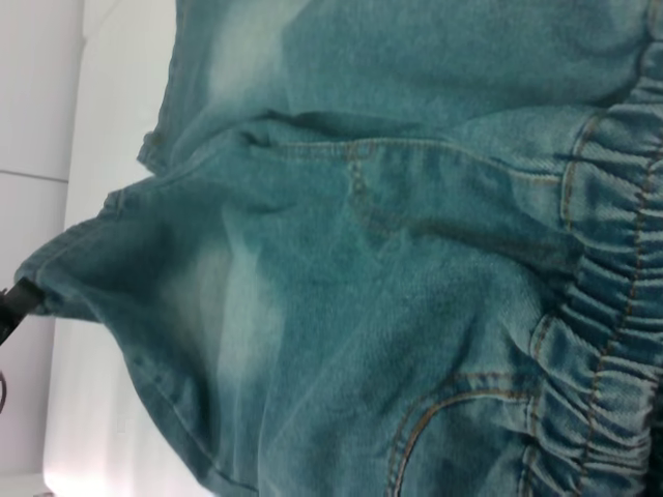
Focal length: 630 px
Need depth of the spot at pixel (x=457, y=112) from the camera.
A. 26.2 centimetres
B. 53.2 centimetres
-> A.
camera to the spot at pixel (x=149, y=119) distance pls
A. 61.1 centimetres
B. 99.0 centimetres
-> A.
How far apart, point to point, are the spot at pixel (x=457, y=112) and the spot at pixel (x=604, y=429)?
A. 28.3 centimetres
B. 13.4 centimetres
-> B.
